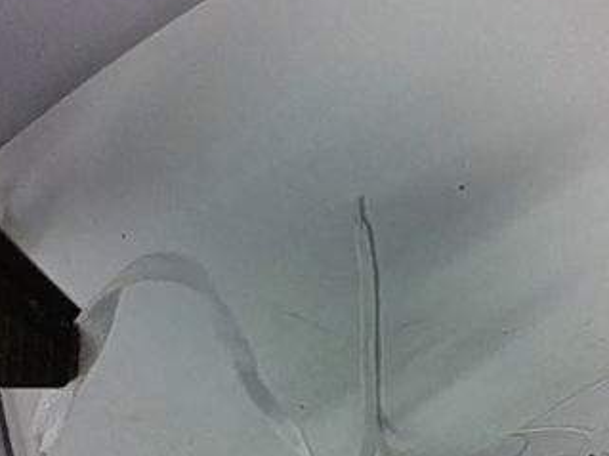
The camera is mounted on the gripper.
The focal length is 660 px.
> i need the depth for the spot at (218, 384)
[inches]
Maybe 14.1 in.
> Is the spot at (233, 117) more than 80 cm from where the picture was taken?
No
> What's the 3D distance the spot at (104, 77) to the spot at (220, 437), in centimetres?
I get 37.5 cm.
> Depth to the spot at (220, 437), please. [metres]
Approximately 0.340 m.
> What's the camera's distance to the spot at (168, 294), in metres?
The depth is 0.408 m.
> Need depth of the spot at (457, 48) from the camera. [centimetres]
It's roughly 43.3 cm from the lens.
